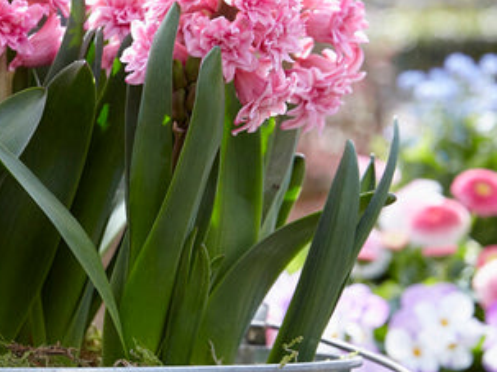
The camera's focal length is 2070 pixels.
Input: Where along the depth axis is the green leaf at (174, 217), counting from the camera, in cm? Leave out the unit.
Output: 94.0
